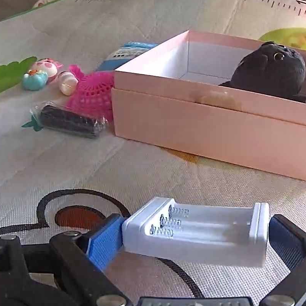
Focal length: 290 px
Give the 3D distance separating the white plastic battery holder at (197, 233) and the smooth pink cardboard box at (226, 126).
12.1 cm

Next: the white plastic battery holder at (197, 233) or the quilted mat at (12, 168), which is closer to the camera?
the white plastic battery holder

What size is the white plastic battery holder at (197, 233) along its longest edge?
6.1 cm

